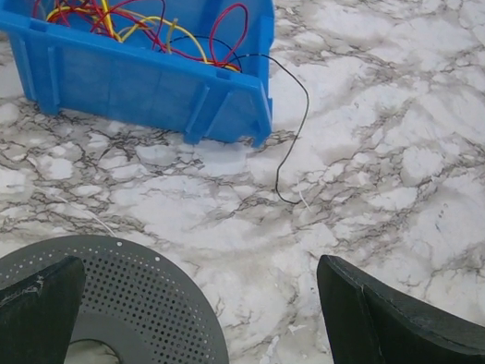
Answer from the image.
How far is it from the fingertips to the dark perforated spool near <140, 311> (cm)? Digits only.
15.0
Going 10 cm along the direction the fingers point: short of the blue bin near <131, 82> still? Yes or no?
yes
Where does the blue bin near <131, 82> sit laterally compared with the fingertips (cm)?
left: 6.4
